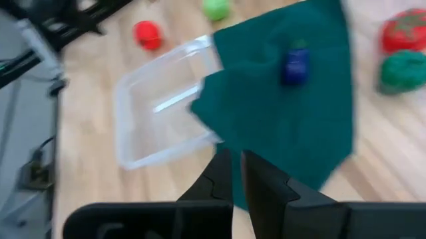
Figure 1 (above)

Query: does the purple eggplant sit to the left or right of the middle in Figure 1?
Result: Right
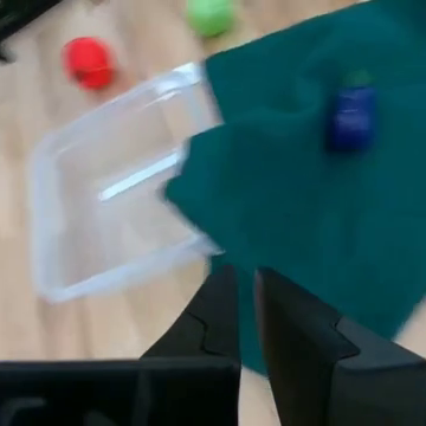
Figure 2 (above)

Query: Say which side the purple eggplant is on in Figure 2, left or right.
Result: Right
